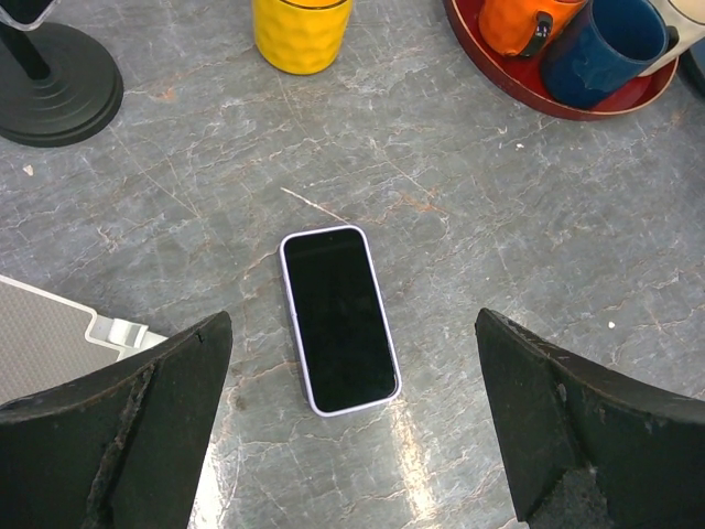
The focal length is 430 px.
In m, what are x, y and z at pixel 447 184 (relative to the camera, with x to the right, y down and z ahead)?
(0.087, -0.080, 0.423)

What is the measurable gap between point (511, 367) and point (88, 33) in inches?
17.98

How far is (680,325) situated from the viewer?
438 millimetres

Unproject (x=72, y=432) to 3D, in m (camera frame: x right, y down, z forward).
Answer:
(-0.044, 0.026, 0.066)

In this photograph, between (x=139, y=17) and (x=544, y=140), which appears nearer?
(x=139, y=17)

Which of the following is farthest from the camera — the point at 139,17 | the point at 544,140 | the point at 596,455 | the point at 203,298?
the point at 544,140

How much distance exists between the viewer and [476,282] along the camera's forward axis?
40.1cm

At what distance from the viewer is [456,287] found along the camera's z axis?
1.297ft

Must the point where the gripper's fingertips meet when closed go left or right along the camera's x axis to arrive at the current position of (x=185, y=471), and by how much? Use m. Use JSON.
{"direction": "left", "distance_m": 0.042}

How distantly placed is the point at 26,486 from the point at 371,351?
0.300m

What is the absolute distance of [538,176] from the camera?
0.449m

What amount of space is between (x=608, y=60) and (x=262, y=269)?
376 millimetres

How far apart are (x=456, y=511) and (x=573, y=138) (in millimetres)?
396

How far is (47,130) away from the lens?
0.340 metres

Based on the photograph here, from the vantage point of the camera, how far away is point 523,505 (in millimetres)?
108

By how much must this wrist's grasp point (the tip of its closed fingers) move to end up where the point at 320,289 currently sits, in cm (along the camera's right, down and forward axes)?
(-3.0, 0.0, 20.7)

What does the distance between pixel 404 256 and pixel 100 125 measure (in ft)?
0.928

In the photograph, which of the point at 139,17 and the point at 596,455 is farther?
the point at 139,17

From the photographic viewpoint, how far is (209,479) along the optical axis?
31.2 centimetres

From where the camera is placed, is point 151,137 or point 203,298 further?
point 151,137

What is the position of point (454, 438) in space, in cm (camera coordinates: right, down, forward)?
(8.0, 14.3, 35.8)

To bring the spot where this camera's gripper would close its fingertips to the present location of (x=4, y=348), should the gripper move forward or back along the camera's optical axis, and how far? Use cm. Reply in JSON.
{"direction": "forward", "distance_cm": 7.4}

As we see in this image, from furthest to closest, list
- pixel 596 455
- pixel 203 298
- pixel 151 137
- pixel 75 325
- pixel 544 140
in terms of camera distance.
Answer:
1. pixel 544 140
2. pixel 151 137
3. pixel 203 298
4. pixel 75 325
5. pixel 596 455

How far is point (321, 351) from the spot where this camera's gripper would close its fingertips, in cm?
20.2

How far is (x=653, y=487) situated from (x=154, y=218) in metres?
0.367

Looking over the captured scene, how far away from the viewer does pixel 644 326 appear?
16.86 inches

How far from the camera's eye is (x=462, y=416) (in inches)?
14.36
